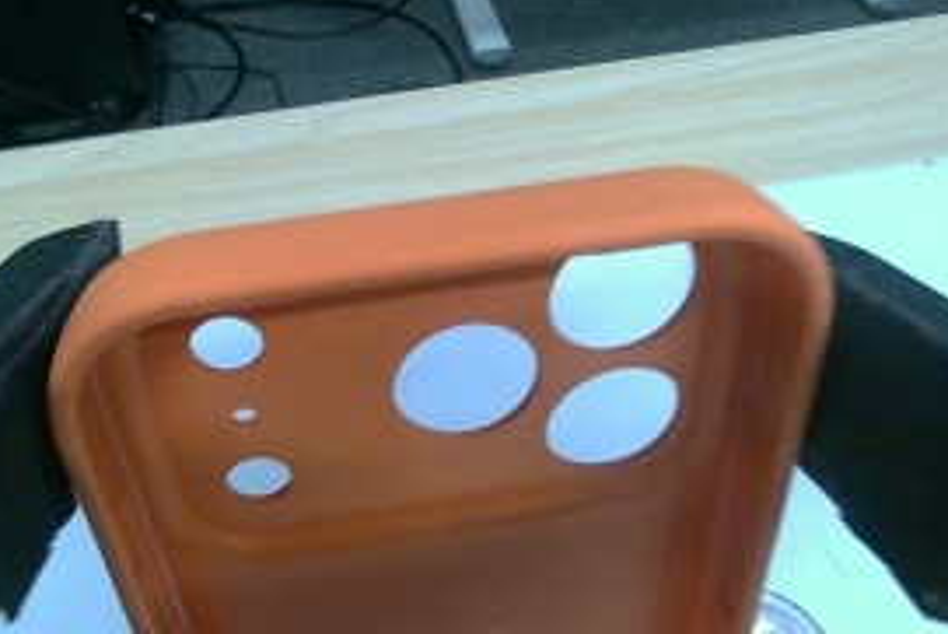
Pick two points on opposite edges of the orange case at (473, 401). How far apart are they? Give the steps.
Actual size: about 7.3 cm
Edges: (54, 401), (809, 401)
Apparent size = 809 - 54 = 755 px
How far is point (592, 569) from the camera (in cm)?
9.5
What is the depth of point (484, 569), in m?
0.10
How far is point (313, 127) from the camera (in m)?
0.32
